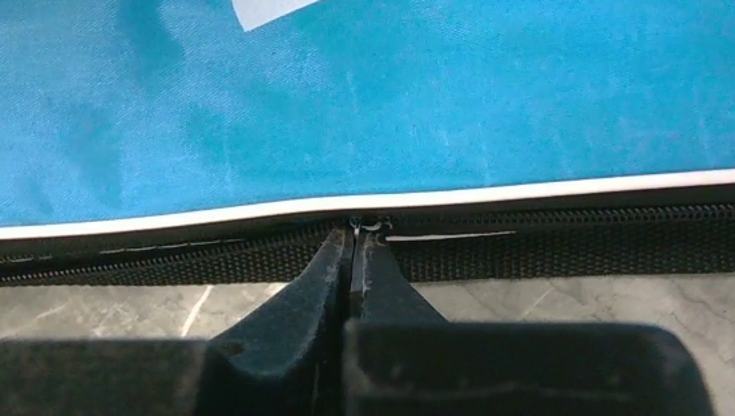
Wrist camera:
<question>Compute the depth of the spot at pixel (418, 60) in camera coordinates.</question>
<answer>Around 0.129 m.</answer>
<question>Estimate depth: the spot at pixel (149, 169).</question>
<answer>Around 0.139 m.</answer>
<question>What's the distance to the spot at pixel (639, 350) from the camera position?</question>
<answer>Around 0.034 m.</answer>
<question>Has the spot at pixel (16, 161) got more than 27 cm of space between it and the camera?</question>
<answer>No.</answer>
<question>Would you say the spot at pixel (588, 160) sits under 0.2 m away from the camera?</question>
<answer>Yes.</answer>
